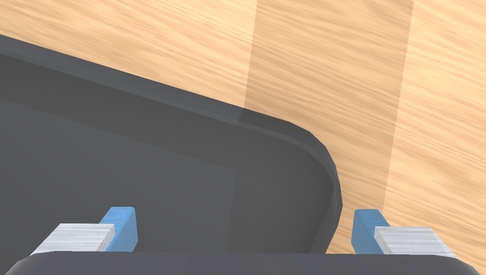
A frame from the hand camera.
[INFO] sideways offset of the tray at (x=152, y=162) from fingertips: 59 mm left
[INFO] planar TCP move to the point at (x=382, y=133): 78 mm right, 35 mm up
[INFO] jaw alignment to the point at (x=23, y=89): 138 mm left, 56 mm up
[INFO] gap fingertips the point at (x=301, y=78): 85 mm
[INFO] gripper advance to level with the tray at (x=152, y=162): 57 mm
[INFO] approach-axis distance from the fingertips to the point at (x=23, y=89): 65 mm
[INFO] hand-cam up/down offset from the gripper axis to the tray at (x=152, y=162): 10 mm up
